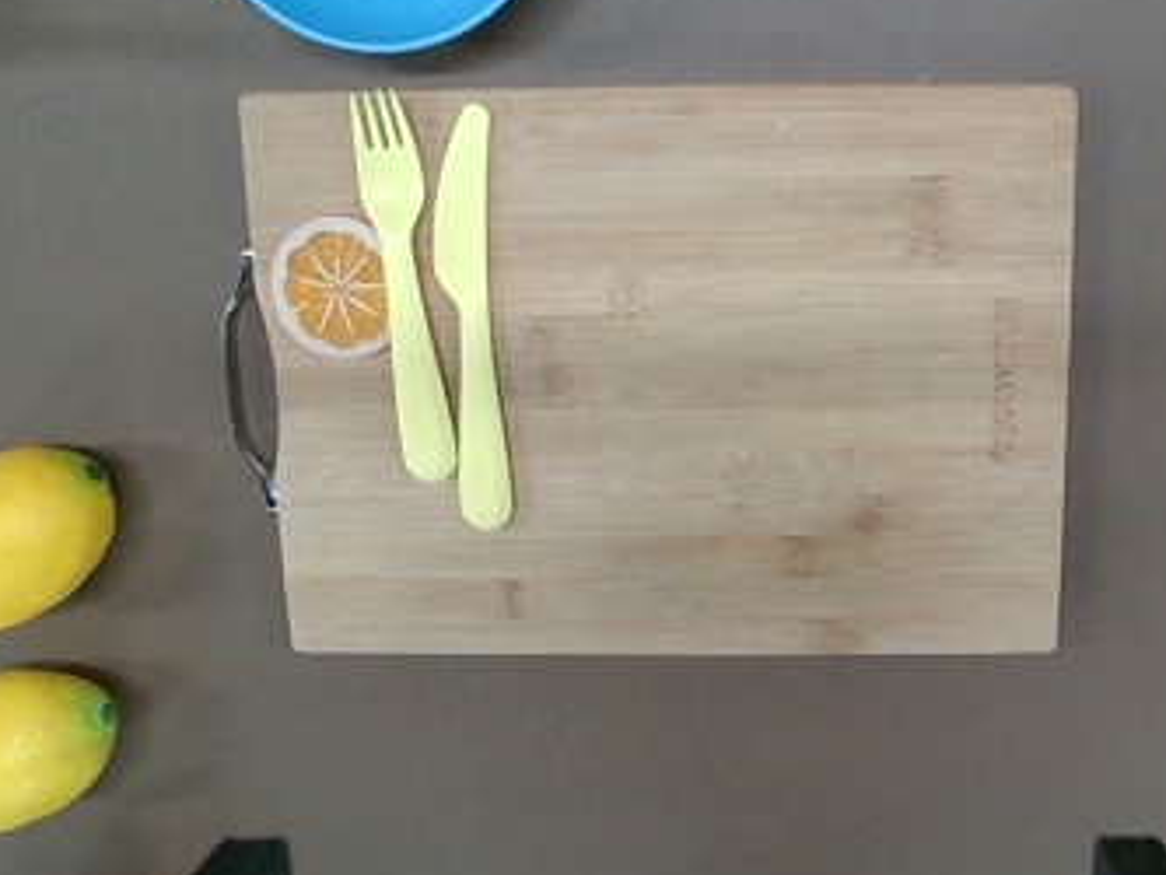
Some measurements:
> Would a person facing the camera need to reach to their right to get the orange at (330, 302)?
yes
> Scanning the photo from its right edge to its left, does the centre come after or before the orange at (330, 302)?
before
